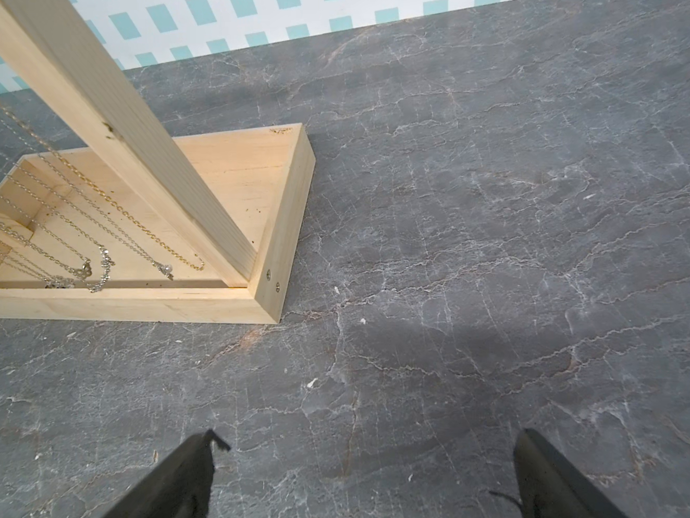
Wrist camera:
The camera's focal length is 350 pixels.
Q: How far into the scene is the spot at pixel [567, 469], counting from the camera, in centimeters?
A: About 7.5 cm.
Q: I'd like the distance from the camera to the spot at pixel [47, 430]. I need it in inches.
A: About 9.5 in.
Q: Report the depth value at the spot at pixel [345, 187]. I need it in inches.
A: About 11.7 in.
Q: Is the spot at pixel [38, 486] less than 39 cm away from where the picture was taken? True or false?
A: True.
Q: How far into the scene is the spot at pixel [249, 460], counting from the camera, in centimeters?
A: About 20.1 cm.
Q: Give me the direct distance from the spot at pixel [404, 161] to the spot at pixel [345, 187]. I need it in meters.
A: About 0.054 m.
